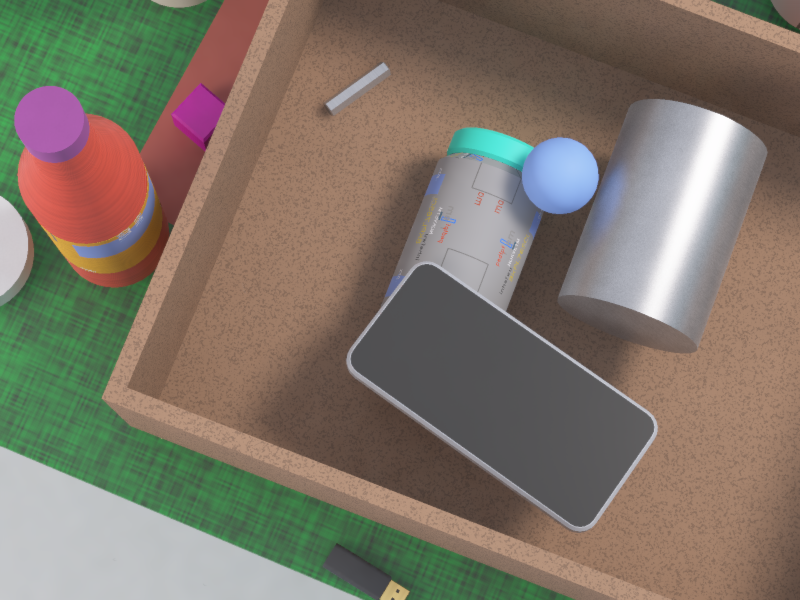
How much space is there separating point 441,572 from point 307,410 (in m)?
0.115

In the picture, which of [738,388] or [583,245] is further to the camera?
[738,388]

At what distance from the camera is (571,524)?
888 mm

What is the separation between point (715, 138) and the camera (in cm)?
90.9

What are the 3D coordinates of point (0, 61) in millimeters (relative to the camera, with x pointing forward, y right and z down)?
(1012, -227, -136)

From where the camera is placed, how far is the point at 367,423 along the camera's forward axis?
97.9 cm

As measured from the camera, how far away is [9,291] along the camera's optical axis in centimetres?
97.4

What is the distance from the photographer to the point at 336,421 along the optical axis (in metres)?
0.978

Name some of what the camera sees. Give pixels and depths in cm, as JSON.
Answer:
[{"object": "block", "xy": [199, 115], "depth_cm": 98.5}, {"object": "ball", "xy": [560, 175], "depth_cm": 91.4}]

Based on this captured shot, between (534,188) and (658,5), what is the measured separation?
113 mm

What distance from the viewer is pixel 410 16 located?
40.22 inches

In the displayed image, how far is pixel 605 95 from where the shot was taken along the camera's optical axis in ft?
3.336

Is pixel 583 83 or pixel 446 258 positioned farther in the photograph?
pixel 583 83

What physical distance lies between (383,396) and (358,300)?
99 mm

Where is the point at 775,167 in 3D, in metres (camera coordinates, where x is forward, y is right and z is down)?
(1.013, 0.214, -0.075)

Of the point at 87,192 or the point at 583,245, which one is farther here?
the point at 583,245

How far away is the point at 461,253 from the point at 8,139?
0.271 m

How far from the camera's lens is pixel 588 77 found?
3.342ft
